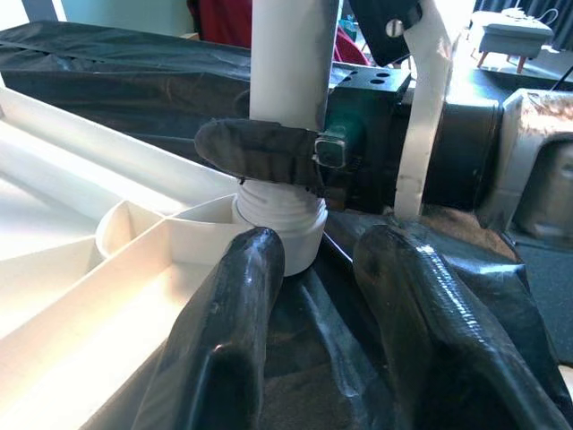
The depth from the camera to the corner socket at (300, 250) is 18.8 cm.
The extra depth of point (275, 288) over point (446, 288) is 2.5 cm.
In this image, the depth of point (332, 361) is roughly 16.0 cm.
